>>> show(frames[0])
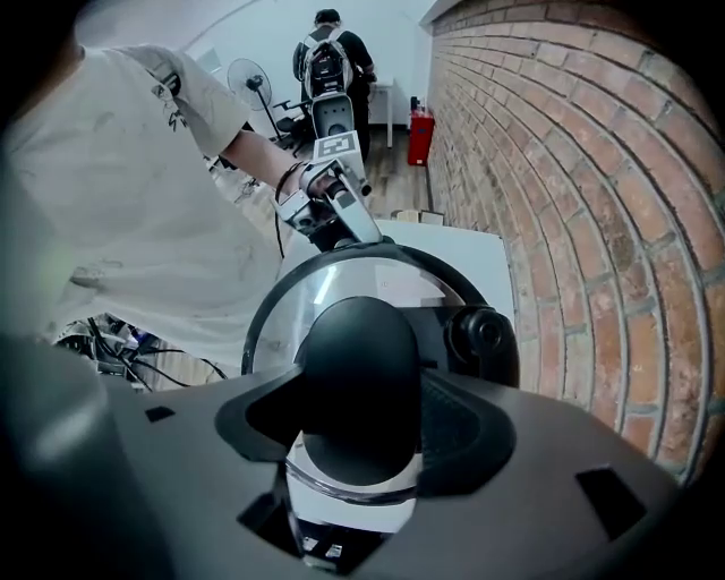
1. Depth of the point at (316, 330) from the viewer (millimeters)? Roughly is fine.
98
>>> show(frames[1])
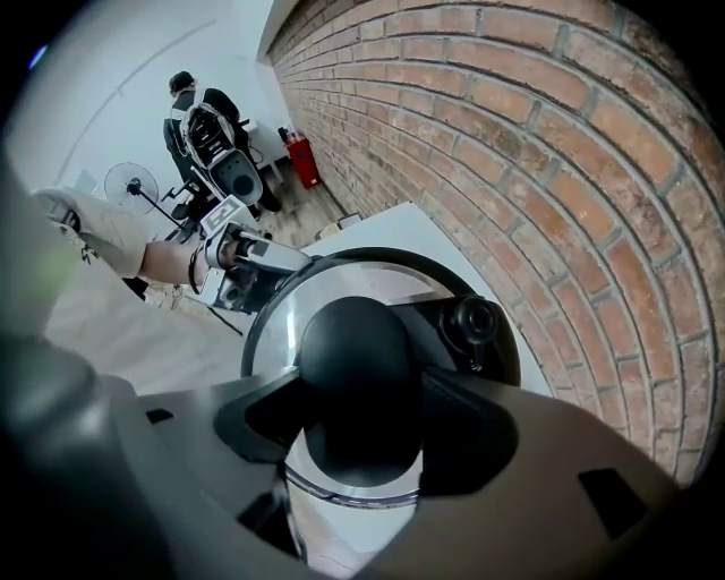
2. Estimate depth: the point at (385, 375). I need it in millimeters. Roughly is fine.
86
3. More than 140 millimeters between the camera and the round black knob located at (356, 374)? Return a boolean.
False
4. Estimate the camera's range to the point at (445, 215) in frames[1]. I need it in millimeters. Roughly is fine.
384
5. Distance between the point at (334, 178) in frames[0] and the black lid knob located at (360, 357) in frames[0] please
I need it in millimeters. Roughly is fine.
199
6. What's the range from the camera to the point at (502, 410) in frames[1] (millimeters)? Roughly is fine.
45
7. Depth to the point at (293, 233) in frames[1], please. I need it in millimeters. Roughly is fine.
1488
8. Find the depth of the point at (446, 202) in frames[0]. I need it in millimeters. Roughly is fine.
902
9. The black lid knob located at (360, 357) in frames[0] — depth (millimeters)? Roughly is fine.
94
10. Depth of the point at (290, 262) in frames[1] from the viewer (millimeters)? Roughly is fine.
177
